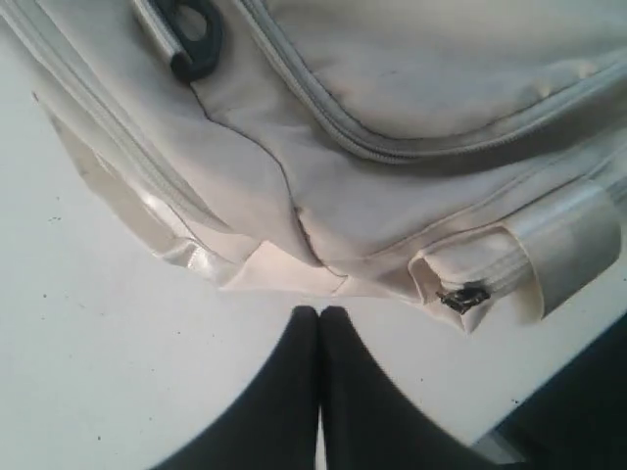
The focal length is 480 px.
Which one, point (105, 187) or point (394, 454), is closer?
point (394, 454)

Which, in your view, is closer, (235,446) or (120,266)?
(235,446)

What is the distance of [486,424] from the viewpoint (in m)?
0.31

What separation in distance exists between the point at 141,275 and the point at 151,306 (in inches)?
0.90

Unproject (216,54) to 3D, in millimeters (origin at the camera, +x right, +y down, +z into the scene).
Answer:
(-39, -65, 199)

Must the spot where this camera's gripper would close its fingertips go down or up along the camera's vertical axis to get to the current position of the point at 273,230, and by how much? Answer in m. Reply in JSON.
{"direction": "up", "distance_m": 0.025}

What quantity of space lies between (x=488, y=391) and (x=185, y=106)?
0.842ft

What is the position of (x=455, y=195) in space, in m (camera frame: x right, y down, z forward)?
(0.052, -0.006, 0.177)

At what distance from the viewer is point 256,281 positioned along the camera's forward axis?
0.970 ft

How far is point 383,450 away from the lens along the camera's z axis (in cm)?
6.2

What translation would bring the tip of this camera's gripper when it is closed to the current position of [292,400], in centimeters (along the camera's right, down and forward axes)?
(-0.5, -0.2, -4.3)

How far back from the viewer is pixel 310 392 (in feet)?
0.27

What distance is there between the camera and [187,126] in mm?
175

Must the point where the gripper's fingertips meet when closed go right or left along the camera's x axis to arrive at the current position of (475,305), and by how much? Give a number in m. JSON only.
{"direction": "right", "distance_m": 0.059}

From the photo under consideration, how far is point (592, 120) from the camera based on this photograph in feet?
0.64

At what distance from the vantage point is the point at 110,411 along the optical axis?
1.056ft

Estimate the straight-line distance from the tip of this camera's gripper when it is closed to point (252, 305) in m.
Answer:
0.21

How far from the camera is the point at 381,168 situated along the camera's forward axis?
203 millimetres

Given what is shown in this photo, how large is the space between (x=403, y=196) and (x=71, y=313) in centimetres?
26.4

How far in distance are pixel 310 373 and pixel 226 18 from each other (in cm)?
16.5

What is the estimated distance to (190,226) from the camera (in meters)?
0.30

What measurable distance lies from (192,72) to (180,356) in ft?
0.67

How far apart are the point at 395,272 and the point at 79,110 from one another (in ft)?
0.44

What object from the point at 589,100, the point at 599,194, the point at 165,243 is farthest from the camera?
the point at 165,243

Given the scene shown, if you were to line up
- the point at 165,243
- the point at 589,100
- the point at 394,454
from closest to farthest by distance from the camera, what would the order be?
the point at 394,454 → the point at 589,100 → the point at 165,243

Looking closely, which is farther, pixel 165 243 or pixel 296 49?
pixel 165 243

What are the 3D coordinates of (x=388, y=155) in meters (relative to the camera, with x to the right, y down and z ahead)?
(0.032, -0.024, 0.203)
